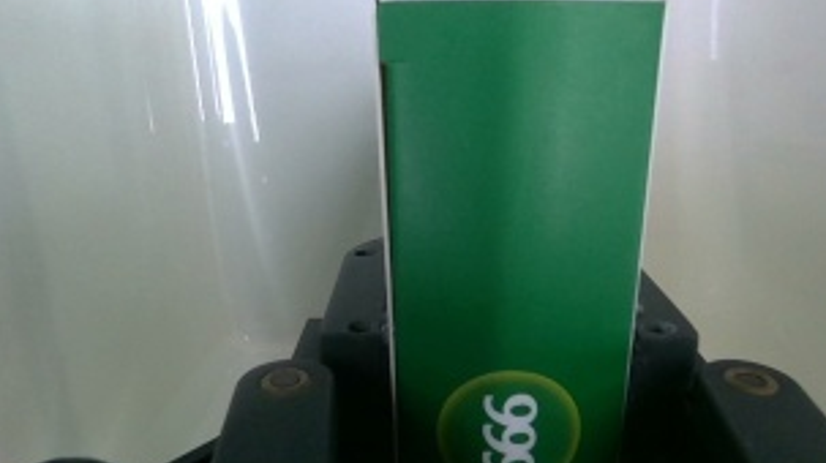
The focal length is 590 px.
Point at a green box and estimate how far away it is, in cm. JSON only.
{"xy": [519, 74], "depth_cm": 6.3}
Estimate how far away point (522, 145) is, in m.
0.065
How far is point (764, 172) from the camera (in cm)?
22.9
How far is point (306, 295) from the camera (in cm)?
22.7
